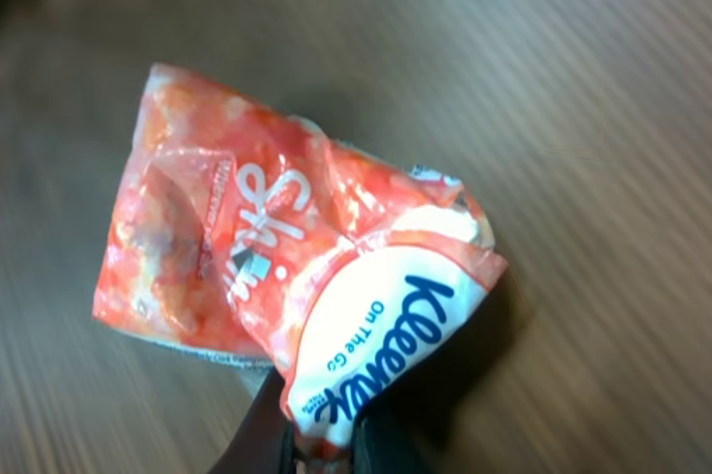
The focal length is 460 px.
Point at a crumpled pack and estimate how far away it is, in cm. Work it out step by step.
Location: (260, 250)
Endpoints: (114, 211), (442, 343)
Size in pixels = sqrt((442 - 114)**2 + (343 - 211)**2) = 354 px
Real size ~ 6.3 cm
Depth = focal length * real size / size in pixels = 460 * 6.3 / 354 = 8.2 cm
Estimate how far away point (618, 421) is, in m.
0.081
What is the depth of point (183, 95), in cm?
8.2
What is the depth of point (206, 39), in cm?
12.6
